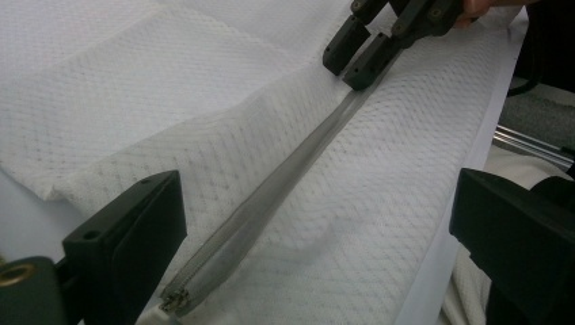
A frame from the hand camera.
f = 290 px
estimated 3D distance, the zipper @ (299,159) to the spot at (284,23)	17 cm
estimated 3D distance, the spot at (236,301) to the spot at (250,243)	3 cm
estimated 3D distance, the spot at (427,148) to the spot at (308,248)	11 cm
estimated 3D distance, the spot at (497,192) to the spot at (16,180)	24 cm
the zipper @ (299,159) compared to the spot at (250,243), nearer	the spot at (250,243)
relative depth the spot at (284,23) wrt the spot at (236,301)	14 cm
